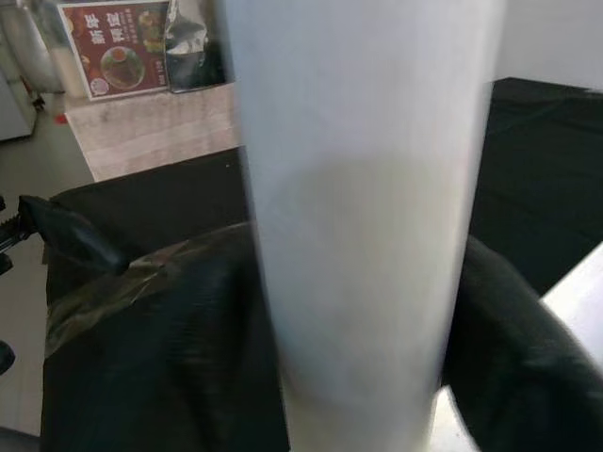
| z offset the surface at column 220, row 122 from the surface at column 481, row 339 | 30.8 inches |
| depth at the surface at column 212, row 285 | 2.6 inches |
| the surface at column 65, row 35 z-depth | 26.5 inches |
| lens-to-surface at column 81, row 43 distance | 26.8 inches |
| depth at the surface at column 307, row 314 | 2.4 inches |
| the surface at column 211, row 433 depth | 2.4 inches |
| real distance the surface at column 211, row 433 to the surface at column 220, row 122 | 33.0 inches |
